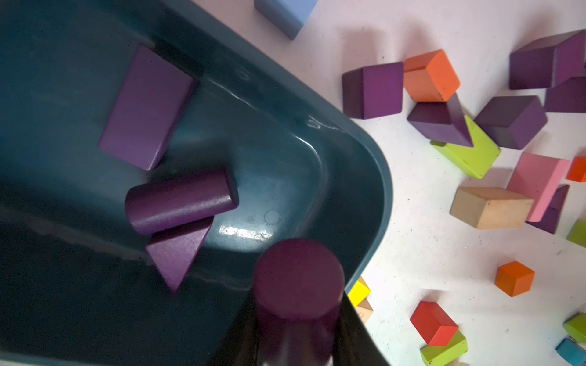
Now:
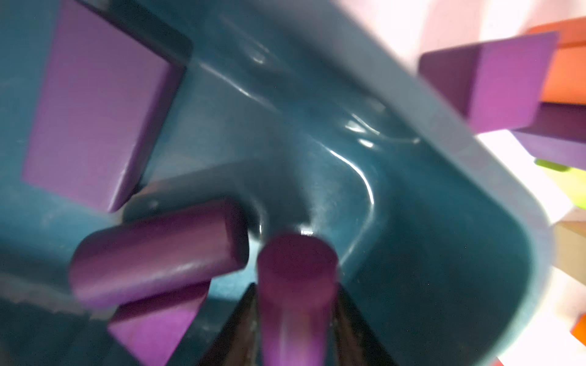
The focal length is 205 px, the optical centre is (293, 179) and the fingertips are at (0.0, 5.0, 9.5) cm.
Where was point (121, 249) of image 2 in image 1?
[158, 192]
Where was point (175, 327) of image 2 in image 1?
[190, 246]
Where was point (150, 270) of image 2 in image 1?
[177, 205]
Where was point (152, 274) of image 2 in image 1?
[178, 208]
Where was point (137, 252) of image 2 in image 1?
[168, 193]
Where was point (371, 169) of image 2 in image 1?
[319, 146]
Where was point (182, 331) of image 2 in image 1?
[194, 249]
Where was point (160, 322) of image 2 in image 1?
[181, 243]
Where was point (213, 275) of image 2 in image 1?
[217, 213]
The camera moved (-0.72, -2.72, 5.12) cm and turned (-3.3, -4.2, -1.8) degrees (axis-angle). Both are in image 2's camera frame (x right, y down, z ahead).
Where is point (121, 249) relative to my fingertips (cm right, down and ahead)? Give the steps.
Match in image 1: (158, 192)
Lens distortion: small
With the camera's turn undone = (158, 192) rotated by (3.3, 4.2, 1.8) degrees = (179, 176)
Disparity in y = 176 − 249 = -73 px
Pixels from centre = 176 − 179 = -3 px
Depth = (focal length × move down − pixels from centre × move ahead) ÷ disparity = (205 × (-2.72) − (-3) × 5.12) ÷ (-73) = (-557.6 − (-15.36)) ÷ (-73) = -542.24 ÷ (-73) = 7.4 cm
Right of the camera ≈ -6.3 cm
Down from the camera ≈ 2.4 cm
Offset = (right, down, depth) − fingertips = (-6.3, 2.4, 7.4) − (0.0, 5.0, 9.5) = (-6.3, -2.6, -2.1) cm
Is that point where the fingertips would close? no
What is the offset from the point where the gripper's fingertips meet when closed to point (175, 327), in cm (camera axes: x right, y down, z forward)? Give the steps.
Match in image 1: (190, 246)
Lens distortion: small
With the camera's turn undone = (190, 246) rotated by (3.3, 4.2, 1.8) degrees = (208, 228)
Disparity in y = 228 − 327 = -99 px
Pixels from centre = 228 − 179 = 49 px
Depth = (focal length × move down − pixels from centre × move ahead) ÷ disparity = (205 × (-2.72) − 49 × 5.12) ÷ (-99) = (-557.6 − 250.88) ÷ (-99) = -808.48 ÷ (-99) = 8.2 cm
Right of the camera ≈ -4.7 cm
Down from the camera ≈ 5.5 cm
Offset = (right, down, depth) − fingertips = (-4.7, 5.5, 8.2) − (0.0, 5.0, 9.5) = (-4.7, 0.5, -1.3) cm
Is that point where the fingertips would close? maybe
